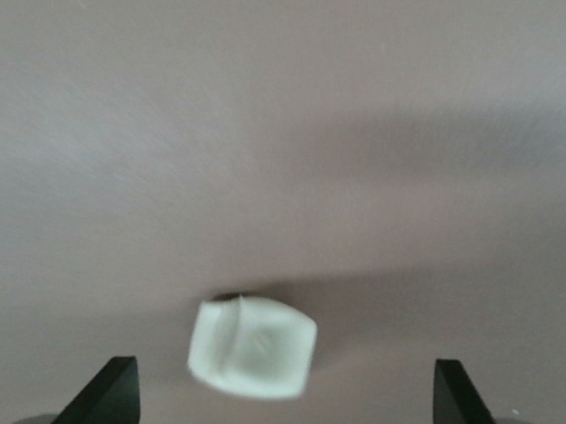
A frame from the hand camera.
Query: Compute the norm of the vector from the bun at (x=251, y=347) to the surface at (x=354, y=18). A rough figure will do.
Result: 6 inches
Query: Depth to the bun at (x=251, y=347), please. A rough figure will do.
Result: 10 inches
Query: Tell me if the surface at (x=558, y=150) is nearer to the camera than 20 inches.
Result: Yep
